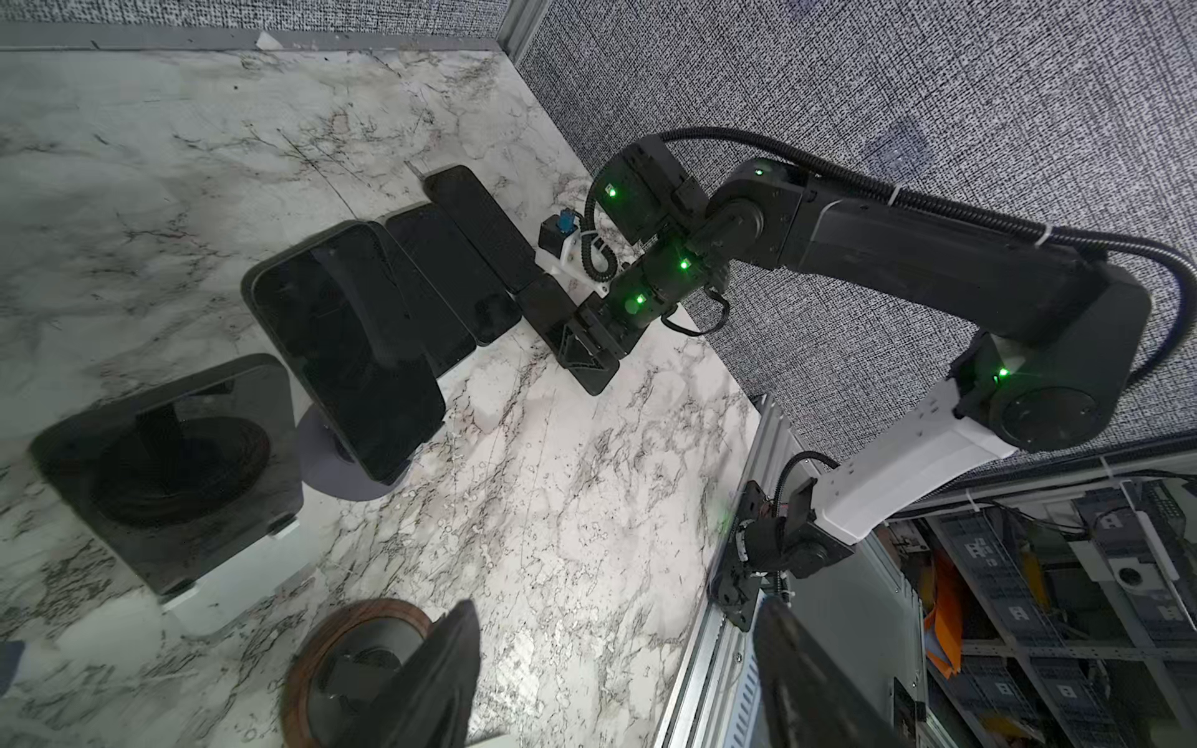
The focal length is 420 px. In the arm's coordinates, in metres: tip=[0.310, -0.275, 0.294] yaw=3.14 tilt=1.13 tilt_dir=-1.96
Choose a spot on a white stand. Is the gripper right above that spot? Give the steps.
White stand: pixel (194, 599)
Spot straight below the gripper: (351, 642)
Offset right in the image ≈ -0.086 m
Offset up in the image ≈ 0.021 m
Image right, in the arm's axes = (cos(yaw), sin(yaw)) = (cos(3.14), sin(3.14)) = (-1.000, 0.002)
Image up, in the arm's axes = (-sin(yaw), cos(yaw)) = (-0.002, -1.000)
Move = offset right * image right + offset up * image up = -0.086 * (-1.000, 0.002) + 0.021 * (-0.002, -1.000) = (0.086, -0.021) m
Goal = tip + move = (0.310, -0.275) + (0.086, -0.021) = (0.396, -0.296) m
Distance to move = sqrt(0.086^2 + (-0.021)^2) = 0.089 m
Lined up (within 0.02 m)? 0.089 >= 0.02, so no
